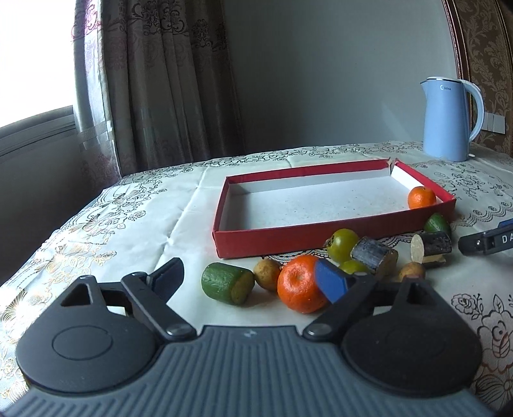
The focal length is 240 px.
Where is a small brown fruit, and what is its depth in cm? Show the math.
Pixel: (267, 278)
Edges: (263, 288), (269, 258)
Size in the image = √((269 − 263)² + (288 − 258)²) = 31 px
Actual size ≈ 2.6 cm
Distance = focal length × actual size / size in the image = 240 × 2.6 / 31 = 20.1 cm
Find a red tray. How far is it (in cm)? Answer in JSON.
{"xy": [273, 236], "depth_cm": 23.0}
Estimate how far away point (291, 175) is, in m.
0.396
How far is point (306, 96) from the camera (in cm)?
111.5
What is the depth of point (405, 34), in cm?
73.9
